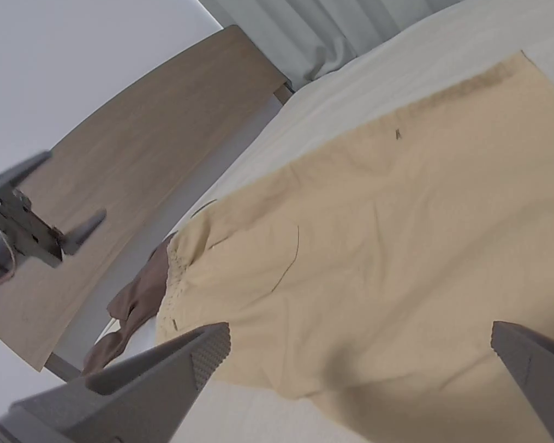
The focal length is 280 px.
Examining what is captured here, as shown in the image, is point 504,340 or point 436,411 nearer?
point 504,340

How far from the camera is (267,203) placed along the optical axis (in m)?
0.32

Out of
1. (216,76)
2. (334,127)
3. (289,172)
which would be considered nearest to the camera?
(289,172)

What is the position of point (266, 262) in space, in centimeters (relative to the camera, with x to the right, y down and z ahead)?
(-1.1, 4.0, 28.4)

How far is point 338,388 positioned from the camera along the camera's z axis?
0.13 m

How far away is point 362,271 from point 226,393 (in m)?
0.18

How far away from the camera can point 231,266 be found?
322 millimetres

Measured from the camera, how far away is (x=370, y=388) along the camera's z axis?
0.12m

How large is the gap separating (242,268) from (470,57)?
431mm

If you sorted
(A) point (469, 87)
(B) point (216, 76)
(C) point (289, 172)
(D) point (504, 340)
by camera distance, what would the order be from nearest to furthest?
1. (D) point (504, 340)
2. (A) point (469, 87)
3. (C) point (289, 172)
4. (B) point (216, 76)

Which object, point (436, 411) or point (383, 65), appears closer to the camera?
point (436, 411)

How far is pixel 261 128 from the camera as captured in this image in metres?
1.24

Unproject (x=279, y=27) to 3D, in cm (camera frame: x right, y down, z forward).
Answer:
(-3.3, -83.4, 108.3)

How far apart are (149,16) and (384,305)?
1455 mm

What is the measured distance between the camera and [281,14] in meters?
1.03

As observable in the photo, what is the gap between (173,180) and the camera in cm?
102.1

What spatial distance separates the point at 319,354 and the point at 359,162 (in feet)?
0.56

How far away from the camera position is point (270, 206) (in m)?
0.32

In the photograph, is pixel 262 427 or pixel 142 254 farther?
pixel 142 254

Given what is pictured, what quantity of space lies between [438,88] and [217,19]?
4.176ft

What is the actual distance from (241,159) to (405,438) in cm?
95.4

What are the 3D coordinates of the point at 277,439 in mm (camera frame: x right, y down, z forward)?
(-9, 149, 174)

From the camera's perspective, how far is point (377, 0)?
798 mm
